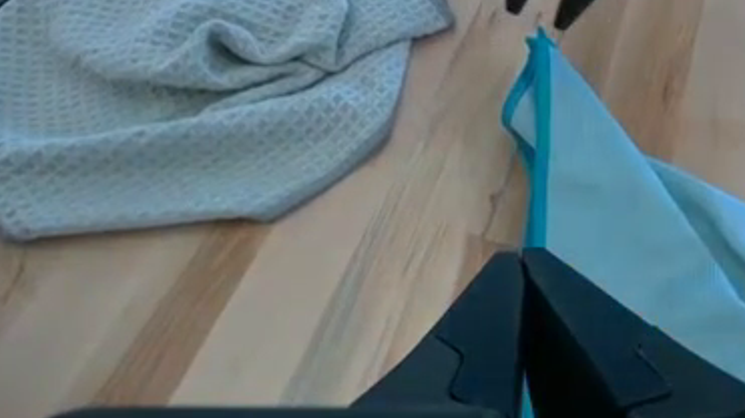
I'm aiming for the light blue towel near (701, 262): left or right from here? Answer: Right.
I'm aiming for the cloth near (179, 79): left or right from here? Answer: Left.
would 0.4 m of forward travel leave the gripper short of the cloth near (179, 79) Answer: No.
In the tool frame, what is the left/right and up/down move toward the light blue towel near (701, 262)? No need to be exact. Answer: Right: 0.10 m, down: 0.08 m.
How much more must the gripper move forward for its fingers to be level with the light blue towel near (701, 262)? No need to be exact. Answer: Roughly 0.16 m.
